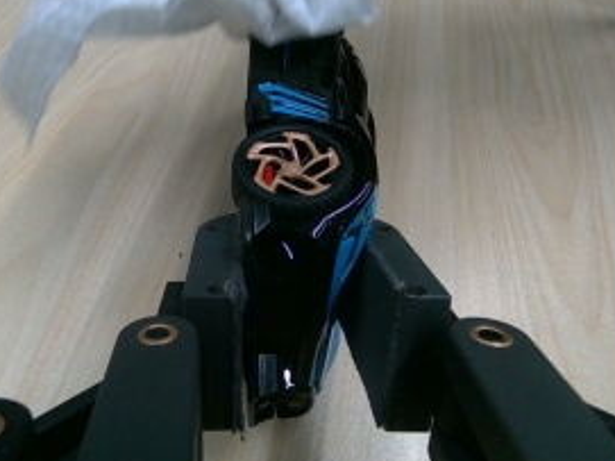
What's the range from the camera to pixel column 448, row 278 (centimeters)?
about 15.8 cm
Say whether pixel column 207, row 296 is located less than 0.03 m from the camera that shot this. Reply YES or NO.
NO
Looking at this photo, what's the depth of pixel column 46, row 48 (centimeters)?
about 9.4 cm
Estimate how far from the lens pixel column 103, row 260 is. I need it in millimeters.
about 148 mm
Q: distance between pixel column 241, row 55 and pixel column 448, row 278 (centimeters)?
about 13.8 cm
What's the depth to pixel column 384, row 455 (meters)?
about 0.123 m
